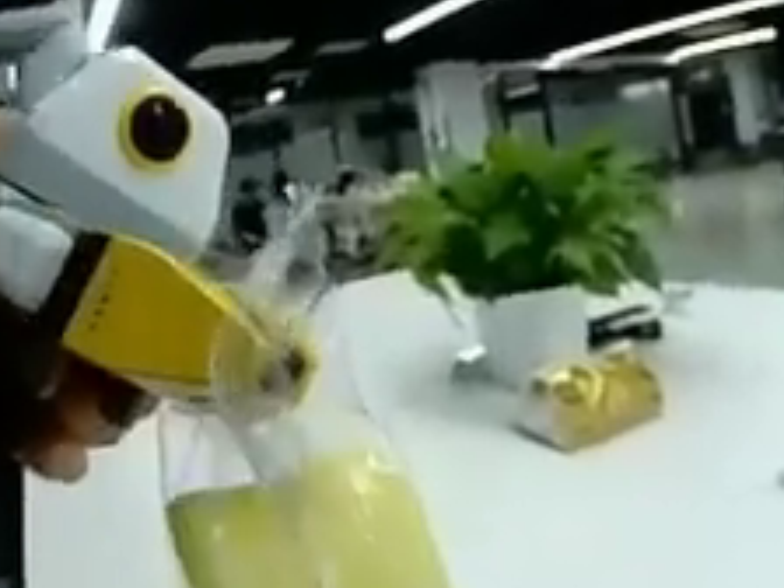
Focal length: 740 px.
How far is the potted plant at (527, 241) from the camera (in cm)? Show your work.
True size ~ 26.3 cm
Edges: (470, 295), (624, 152)
Apparent size = sqrt((624 - 470)**2 + (295 - 152)**2) = 210 px
Depth = focal length * true size / apparent size = 740 * 26.3 / 210 = 92.7 cm
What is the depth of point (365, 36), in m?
5.353
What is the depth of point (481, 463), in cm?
72.9
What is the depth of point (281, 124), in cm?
532.1
